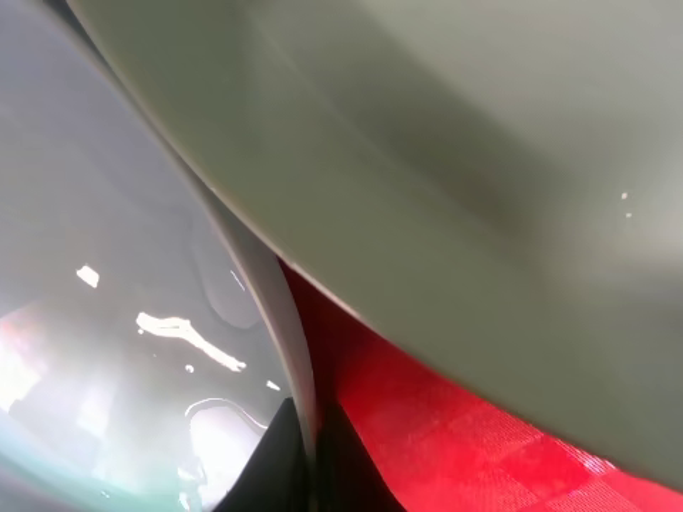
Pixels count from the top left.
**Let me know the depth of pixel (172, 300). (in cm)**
10.0

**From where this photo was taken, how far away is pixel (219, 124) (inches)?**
2.5

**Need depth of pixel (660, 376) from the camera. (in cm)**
6.5

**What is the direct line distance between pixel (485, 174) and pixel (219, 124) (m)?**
0.038

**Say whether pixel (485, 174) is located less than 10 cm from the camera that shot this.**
Yes.

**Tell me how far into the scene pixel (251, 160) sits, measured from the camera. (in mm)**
63

